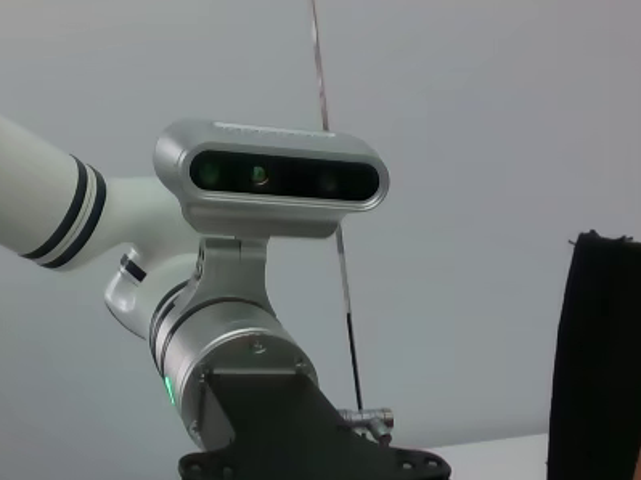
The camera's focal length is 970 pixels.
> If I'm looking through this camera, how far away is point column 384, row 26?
80cm from the camera.
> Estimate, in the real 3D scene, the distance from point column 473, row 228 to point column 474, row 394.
Around 14cm.
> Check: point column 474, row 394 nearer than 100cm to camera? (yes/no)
Yes
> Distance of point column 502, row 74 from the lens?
Around 81cm.
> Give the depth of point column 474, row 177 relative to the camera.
Looks like 81cm.
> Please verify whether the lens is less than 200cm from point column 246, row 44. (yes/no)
Yes
